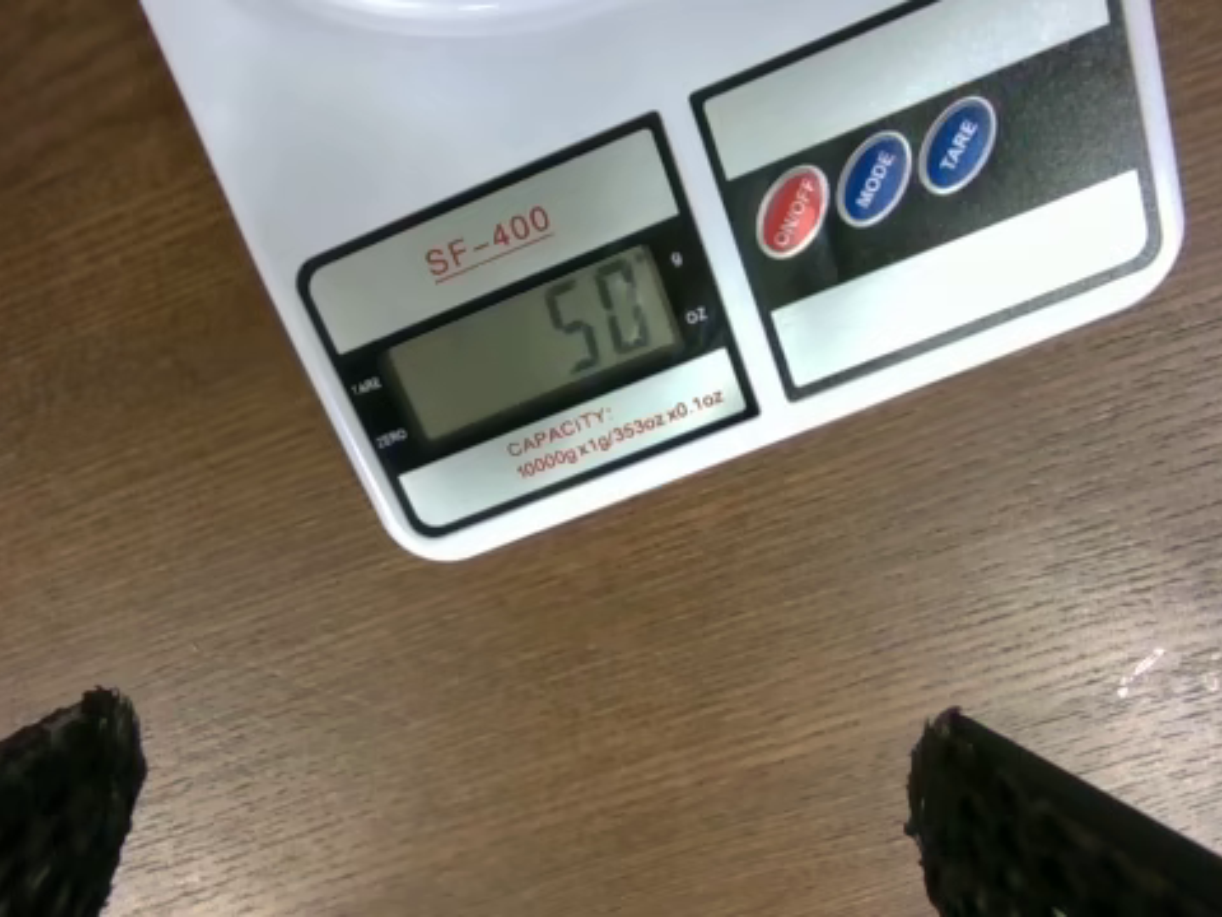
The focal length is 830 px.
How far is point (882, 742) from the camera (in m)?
0.179
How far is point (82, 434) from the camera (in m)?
0.175
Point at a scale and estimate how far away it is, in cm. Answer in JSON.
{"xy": [645, 227], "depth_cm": 14.3}
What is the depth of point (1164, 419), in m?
0.164
